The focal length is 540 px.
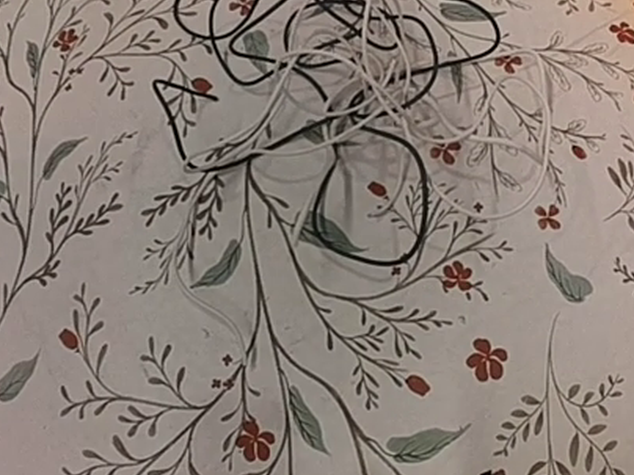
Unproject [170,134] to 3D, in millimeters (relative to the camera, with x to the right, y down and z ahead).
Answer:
(-69, -48, 241)

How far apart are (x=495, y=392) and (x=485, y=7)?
0.19 meters

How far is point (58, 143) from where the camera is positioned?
0.24m

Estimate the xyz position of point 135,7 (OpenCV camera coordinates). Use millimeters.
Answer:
(-104, -128, 270)

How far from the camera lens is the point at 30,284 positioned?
0.22m

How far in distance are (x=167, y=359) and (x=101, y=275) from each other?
49mm

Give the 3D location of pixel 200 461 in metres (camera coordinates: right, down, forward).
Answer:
(-0.047, 0.087, 0.194)

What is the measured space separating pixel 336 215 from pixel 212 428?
0.329ft

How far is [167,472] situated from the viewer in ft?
0.63

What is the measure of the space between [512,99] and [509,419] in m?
0.14

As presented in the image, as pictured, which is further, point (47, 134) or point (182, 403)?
point (47, 134)

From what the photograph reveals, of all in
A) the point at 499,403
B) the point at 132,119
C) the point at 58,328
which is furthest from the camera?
the point at 132,119

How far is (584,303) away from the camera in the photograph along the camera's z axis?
0.665ft

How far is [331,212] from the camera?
0.732ft

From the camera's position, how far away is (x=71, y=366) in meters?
0.21

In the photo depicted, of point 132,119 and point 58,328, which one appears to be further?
point 132,119

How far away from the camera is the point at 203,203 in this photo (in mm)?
228

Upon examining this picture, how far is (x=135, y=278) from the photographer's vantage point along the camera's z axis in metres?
0.22

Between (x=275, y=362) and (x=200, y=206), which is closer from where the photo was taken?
(x=275, y=362)

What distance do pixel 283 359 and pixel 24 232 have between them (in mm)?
138

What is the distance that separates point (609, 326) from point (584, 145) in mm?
86

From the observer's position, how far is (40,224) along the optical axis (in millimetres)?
231

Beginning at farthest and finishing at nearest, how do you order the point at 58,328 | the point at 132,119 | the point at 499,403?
the point at 132,119 → the point at 58,328 → the point at 499,403
